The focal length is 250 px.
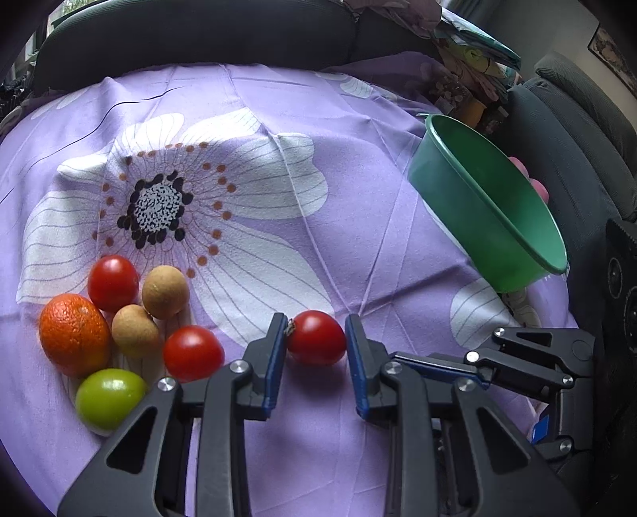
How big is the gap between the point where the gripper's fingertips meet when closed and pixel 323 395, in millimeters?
40

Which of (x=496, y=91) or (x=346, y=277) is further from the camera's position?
(x=496, y=91)

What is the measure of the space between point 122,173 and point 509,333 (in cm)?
26.2

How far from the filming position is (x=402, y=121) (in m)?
0.314

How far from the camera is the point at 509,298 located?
202 millimetres

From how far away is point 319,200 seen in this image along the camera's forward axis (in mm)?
161

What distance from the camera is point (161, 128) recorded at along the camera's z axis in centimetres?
15.1

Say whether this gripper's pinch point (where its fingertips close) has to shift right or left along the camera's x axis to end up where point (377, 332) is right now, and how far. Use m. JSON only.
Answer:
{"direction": "right", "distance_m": 0.035}

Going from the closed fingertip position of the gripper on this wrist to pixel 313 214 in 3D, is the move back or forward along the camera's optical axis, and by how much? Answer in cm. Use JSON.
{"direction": "forward", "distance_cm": 2.6}

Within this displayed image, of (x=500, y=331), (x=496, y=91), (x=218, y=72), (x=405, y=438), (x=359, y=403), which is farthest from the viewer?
(x=496, y=91)

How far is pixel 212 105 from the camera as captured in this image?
20.3 cm

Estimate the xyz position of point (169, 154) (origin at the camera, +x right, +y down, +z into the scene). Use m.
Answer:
(-0.101, -0.071, 0.130)

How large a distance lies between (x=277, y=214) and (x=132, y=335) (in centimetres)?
11.0

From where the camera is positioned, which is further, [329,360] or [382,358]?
[329,360]

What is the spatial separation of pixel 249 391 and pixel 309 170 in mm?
145

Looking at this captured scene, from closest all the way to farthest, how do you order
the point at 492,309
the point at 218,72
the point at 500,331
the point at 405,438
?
the point at 405,438
the point at 500,331
the point at 492,309
the point at 218,72

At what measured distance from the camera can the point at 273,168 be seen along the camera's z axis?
6.04 inches

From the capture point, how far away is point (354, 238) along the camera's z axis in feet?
0.510

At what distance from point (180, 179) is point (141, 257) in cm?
5.5

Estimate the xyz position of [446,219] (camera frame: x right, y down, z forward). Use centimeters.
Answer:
(9.5, -3.1, 16.3)

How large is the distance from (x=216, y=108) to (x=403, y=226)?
21.3 cm

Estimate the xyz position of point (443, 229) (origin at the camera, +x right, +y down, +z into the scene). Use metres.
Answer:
(0.088, -0.022, 0.157)

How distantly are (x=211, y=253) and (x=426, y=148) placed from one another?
0.593ft

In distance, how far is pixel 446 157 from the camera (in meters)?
0.144

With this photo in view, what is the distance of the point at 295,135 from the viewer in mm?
171

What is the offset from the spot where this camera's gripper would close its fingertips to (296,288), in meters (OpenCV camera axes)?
(-0.013, -0.019, 0.011)

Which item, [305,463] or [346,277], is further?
[346,277]
